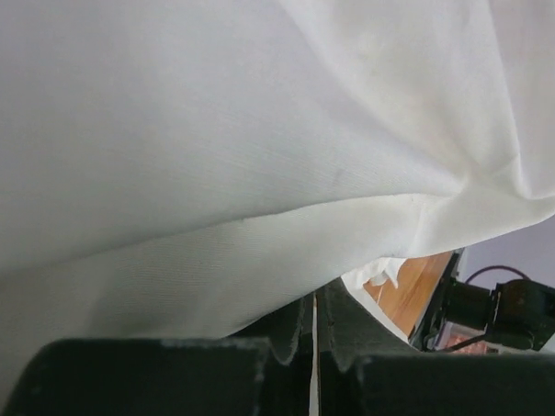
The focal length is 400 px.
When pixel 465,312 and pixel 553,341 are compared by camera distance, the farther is pixel 465,312.
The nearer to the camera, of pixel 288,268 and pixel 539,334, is pixel 288,268.
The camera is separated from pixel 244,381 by 0.03 m.
